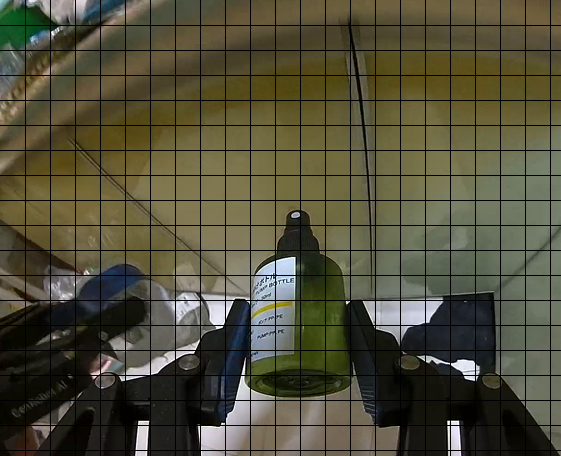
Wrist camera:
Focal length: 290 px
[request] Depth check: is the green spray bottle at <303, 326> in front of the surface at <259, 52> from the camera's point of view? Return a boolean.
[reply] true
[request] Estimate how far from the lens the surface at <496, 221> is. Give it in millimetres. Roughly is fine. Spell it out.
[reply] two hundred ninety-five millimetres
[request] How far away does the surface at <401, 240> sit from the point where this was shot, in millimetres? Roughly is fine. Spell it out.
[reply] three hundred seventy-nine millimetres
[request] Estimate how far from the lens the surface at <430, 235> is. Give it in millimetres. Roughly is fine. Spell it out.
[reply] three hundred fifty-three millimetres
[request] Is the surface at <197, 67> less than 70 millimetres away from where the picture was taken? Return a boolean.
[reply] false
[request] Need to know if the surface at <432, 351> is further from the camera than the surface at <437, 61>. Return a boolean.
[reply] true
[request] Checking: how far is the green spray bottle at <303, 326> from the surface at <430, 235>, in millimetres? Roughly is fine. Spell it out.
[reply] three hundred thirty-one millimetres
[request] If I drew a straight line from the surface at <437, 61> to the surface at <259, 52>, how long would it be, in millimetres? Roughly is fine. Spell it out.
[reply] one hundred twenty-two millimetres
